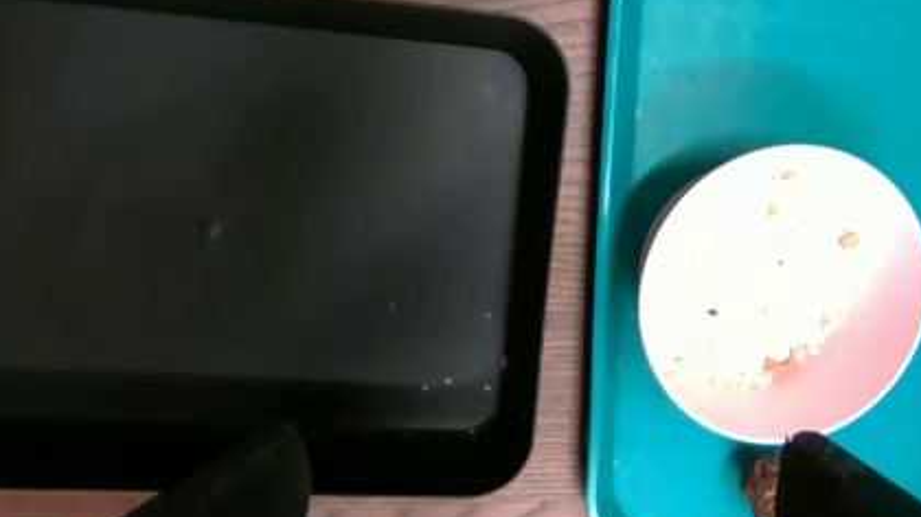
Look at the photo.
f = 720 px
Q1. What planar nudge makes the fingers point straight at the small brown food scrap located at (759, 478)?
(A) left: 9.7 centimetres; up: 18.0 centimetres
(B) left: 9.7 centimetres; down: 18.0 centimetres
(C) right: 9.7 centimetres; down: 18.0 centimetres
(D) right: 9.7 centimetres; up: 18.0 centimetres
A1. (C) right: 9.7 centimetres; down: 18.0 centimetres

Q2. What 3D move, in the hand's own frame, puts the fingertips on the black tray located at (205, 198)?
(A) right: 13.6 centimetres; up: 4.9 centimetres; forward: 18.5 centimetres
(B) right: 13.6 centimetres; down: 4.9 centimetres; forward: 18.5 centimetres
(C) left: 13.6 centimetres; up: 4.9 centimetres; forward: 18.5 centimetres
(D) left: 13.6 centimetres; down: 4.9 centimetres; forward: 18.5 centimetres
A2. (D) left: 13.6 centimetres; down: 4.9 centimetres; forward: 18.5 centimetres

